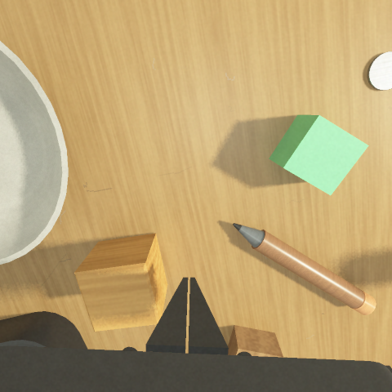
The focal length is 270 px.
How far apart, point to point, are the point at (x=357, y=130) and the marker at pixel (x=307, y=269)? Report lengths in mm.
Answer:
86 millimetres
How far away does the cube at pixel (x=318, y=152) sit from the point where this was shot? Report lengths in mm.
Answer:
132 millimetres
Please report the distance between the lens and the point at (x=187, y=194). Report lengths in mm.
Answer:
168 millimetres
